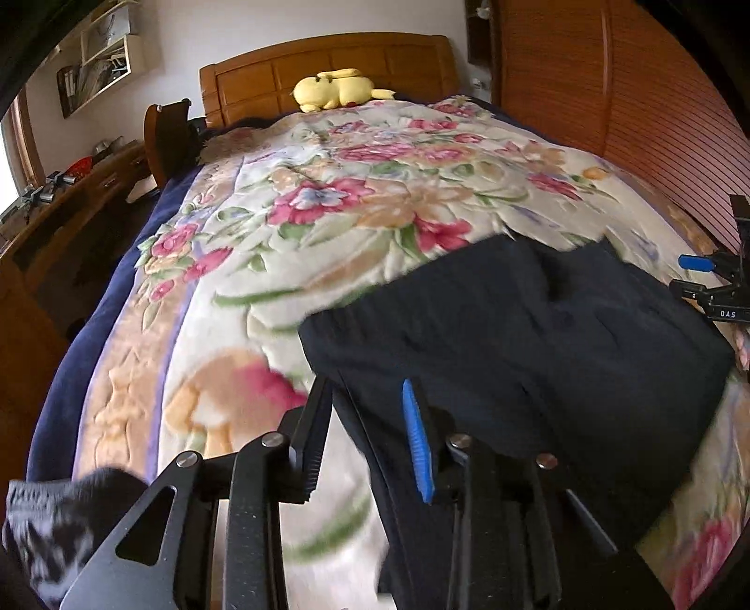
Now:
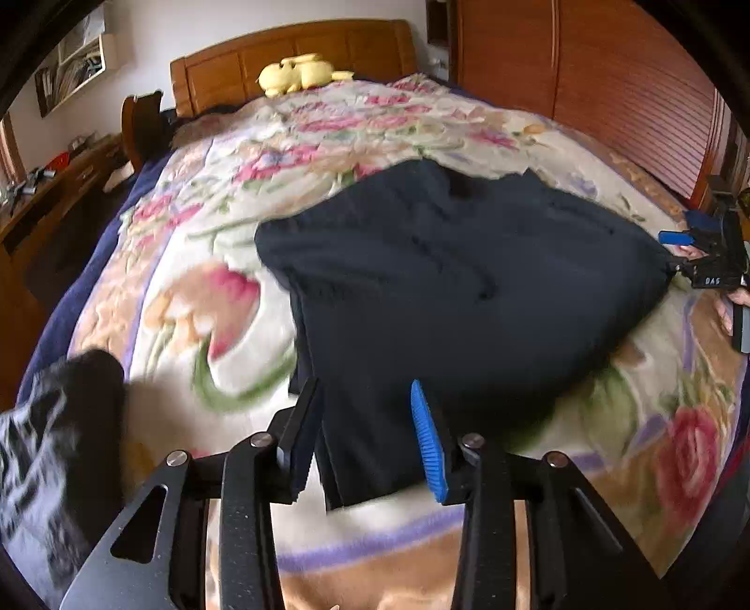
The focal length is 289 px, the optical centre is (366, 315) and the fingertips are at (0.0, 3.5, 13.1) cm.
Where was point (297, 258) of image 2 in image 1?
[363, 382]
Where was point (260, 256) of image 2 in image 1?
[308, 358]
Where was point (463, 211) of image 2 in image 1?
[558, 322]
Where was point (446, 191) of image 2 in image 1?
[539, 289]
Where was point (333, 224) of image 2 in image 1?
[407, 338]
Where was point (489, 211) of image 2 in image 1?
[584, 321]
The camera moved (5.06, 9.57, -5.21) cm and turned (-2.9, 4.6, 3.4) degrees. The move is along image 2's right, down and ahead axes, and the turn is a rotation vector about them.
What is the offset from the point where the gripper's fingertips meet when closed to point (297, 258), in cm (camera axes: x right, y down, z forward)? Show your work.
Same point in image 1: (363, 382)
Lens distortion: small
Corrected for the turn = (363, 382) rotated by (2.9, -4.6, -3.4) degrees = (343, 368)
Disparity in y = 368 − 258 = 110 px
Pixels from centre = 368 − 315 = 53 px
Depth = (focal length × move down − pixels from centre × move ahead) ÷ disparity = (289 × 9.57 − 53 × (-5.21)) ÷ 110 = (2765.73 − (-276.13)) ÷ 110 = 3041.86 ÷ 110 = 27.7 cm
Right of the camera ≈ -6.8 cm
Down from the camera ≈ -5.6 cm
From the fingertips = (right, down, depth) − fingertips = (-6.8, -5.6, 27.7) − (0.0, 3.5, 13.1) = (-6.8, -9.1, 14.6) cm
If I closed now, would that point be between the fingertips? no
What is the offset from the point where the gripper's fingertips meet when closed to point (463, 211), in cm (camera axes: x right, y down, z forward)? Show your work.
Same point in image 1: (558, 322)
Lens distortion: too large to triangulate
Estimated depth ≈ 28.3 cm
Right of the camera ≈ 10.3 cm
Down from the camera ≈ -11.0 cm
From the fingertips = (right, down, depth) − fingertips = (10.3, -11.0, 28.3) − (0.0, 3.5, 13.1) = (10.3, -14.5, 15.2) cm
If I closed now, would that point be between the fingertips? no
